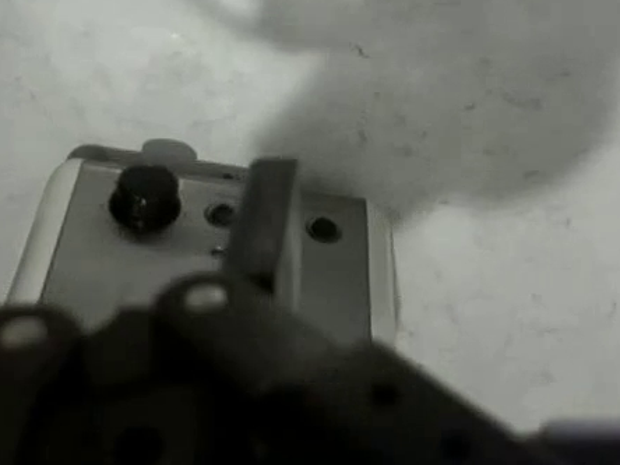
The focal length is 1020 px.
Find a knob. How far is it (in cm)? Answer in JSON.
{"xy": [144, 197], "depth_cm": 42.0}
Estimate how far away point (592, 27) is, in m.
0.451
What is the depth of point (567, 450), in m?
0.082
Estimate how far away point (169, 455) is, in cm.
11.6
